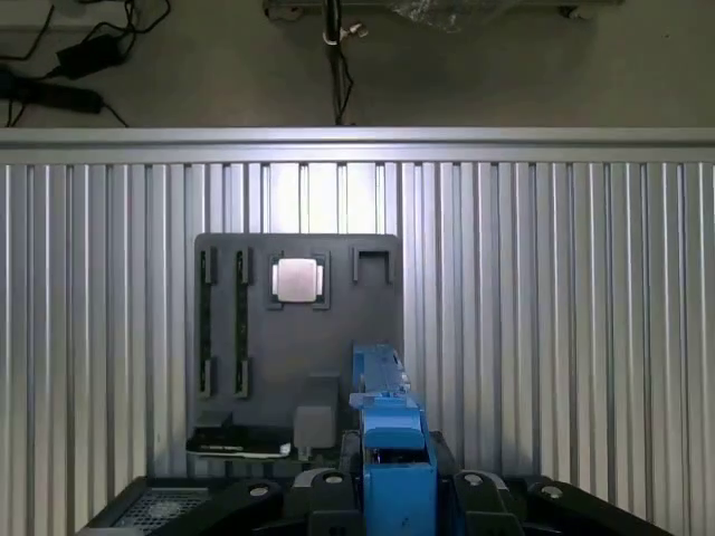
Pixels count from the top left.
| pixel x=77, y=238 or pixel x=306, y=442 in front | pixel x=306, y=442 |
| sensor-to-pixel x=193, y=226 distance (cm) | 45 |
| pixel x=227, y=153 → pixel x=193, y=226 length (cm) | 8 |
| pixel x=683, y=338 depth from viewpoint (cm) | 46 |
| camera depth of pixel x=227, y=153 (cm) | 45 |
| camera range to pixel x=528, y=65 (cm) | 133 |
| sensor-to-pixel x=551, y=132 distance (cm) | 46 |
